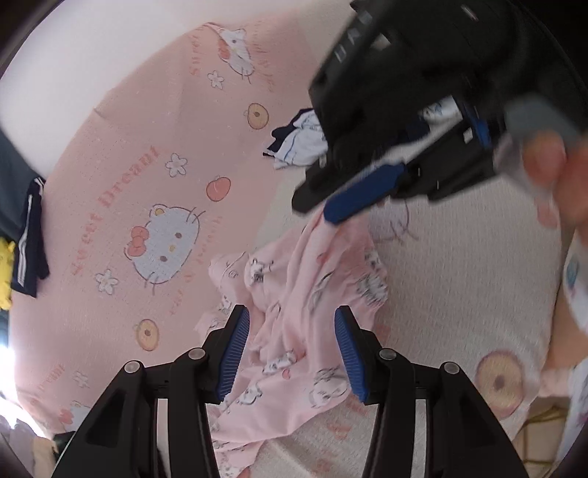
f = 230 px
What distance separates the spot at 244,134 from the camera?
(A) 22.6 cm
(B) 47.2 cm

(B)

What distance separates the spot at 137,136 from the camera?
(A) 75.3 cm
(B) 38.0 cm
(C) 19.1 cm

(B)

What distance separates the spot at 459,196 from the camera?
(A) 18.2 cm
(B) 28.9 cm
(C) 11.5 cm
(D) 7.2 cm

(A)

